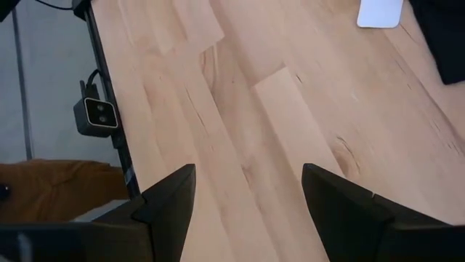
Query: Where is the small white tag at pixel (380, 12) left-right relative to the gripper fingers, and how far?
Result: Right 13.4 cm.
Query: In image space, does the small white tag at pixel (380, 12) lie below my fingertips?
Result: No.
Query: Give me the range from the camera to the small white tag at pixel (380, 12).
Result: 22.6 cm.
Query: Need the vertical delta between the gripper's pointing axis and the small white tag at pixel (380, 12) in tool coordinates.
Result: Up 8.6 cm.
